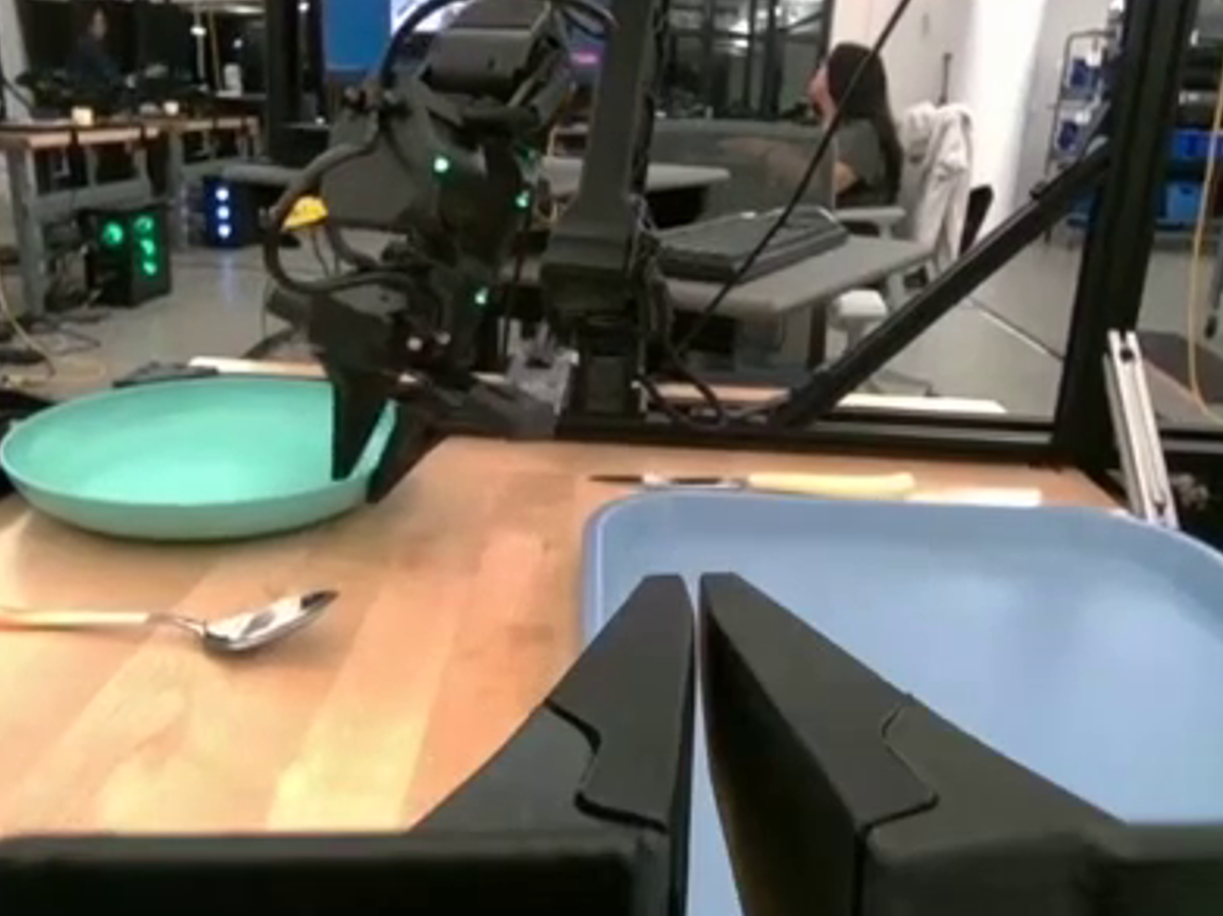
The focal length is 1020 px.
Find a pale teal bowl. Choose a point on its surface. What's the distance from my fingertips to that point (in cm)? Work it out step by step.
Where the fingertips would meet: pixel (680, 606), depth ≈ 11.0 cm
Pale teal bowl: pixel (186, 461), depth ≈ 69.5 cm
Forward = object depth − fingertip depth = 69.5 − 11.0 = 58.5 cm
Right of the fingertips ≈ -28.6 cm
Down from the fingertips ≈ 0.3 cm
Straight-line distance = √(forward² + right² + down²) = √(58.5² + (-28.6)² + 0.3²) = 65.1 cm
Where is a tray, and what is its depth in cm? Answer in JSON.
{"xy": [1083, 636], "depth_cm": 51.8}
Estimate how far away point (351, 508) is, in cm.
64.9
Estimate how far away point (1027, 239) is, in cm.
73.9
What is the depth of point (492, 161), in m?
0.536
